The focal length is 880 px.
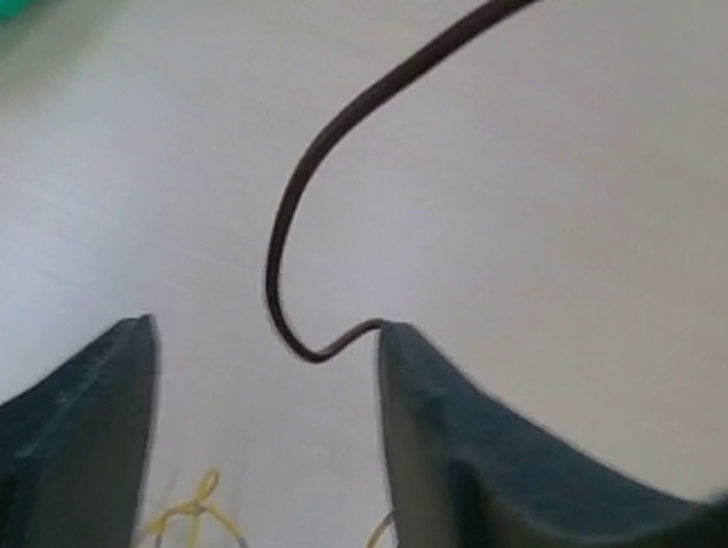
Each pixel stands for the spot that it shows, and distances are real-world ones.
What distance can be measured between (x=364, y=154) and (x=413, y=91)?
0.037m

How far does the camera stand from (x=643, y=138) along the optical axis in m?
0.371

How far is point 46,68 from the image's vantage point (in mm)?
279

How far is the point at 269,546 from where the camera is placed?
0.254 m

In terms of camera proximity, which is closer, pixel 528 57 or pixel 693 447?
pixel 693 447

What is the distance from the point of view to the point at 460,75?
345 millimetres

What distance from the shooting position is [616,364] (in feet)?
1.064

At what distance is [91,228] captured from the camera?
26.6cm

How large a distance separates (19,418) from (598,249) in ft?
0.902

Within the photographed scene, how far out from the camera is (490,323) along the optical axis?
0.310m

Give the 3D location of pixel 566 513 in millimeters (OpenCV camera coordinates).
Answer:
(16, 19, 71)

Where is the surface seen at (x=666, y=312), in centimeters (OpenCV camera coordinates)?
(11.3, 1.4, 34.2)

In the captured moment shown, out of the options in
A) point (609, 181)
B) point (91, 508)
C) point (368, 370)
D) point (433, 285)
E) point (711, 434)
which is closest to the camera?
point (91, 508)

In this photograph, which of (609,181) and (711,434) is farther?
(609,181)

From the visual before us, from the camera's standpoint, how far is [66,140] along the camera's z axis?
0.273 metres

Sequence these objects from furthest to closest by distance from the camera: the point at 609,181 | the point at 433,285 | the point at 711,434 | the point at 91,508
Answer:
the point at 609,181
the point at 711,434
the point at 433,285
the point at 91,508

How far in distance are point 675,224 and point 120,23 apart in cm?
22.7

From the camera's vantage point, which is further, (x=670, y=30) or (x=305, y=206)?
(x=670, y=30)

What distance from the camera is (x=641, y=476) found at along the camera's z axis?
0.311 m

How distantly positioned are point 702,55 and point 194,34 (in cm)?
23.4

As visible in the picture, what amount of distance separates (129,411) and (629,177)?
0.279 meters

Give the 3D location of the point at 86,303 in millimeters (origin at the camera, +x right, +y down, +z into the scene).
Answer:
(-83, 9, 258)

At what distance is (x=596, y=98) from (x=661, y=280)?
0.081 m
